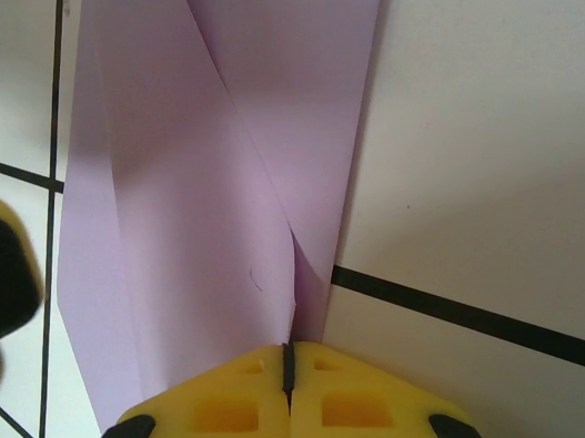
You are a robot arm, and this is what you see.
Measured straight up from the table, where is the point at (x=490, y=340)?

~0.0 inches

